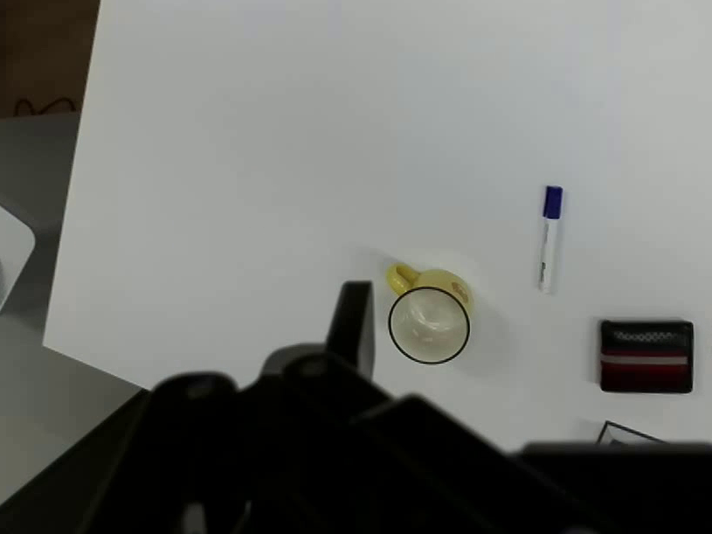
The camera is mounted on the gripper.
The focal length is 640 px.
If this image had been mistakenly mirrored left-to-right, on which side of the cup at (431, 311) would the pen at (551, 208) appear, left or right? left
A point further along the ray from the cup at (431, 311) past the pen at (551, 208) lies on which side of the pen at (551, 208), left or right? right
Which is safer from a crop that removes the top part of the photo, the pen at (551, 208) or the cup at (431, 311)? the cup
